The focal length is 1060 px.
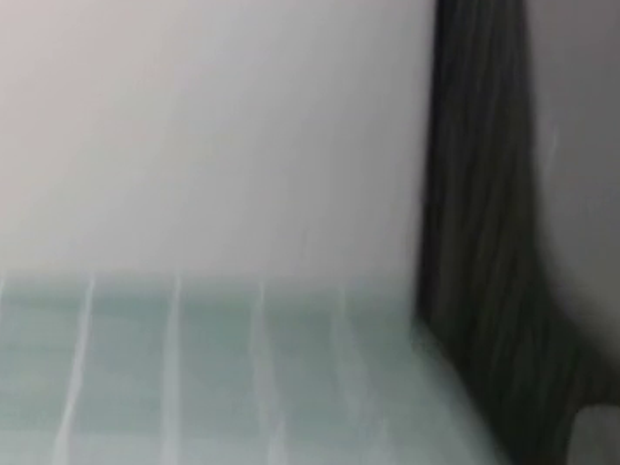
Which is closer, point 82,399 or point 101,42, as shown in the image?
point 82,399

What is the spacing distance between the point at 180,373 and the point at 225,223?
4.42 inches

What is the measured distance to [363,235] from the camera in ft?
2.103

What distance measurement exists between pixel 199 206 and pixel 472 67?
185 millimetres

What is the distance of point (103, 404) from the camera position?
0.508 metres

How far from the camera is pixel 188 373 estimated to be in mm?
545

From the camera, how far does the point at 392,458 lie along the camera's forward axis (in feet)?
1.630

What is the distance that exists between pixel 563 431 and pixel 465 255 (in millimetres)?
123

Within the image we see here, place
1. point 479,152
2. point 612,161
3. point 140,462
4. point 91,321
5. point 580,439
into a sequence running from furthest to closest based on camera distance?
1. point 91,321
2. point 479,152
3. point 140,462
4. point 612,161
5. point 580,439

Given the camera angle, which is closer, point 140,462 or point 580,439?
point 580,439

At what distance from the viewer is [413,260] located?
65.1 cm

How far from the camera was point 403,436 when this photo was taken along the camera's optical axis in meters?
0.515

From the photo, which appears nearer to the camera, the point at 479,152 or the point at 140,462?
the point at 140,462

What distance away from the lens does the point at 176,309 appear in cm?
60.2

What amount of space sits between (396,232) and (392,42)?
0.117 metres

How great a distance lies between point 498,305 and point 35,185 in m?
0.266

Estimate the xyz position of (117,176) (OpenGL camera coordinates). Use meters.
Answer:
(-0.110, 0.032, -0.600)

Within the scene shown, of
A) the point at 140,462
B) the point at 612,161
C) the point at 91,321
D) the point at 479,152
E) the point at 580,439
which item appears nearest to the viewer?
the point at 580,439

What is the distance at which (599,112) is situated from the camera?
0.406 metres

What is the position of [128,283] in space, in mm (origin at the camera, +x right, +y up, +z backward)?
(-108, -30, -622)

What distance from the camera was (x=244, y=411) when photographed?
516mm

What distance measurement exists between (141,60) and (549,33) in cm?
23.5

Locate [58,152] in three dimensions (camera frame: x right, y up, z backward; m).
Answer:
(-0.141, 0.045, -0.589)
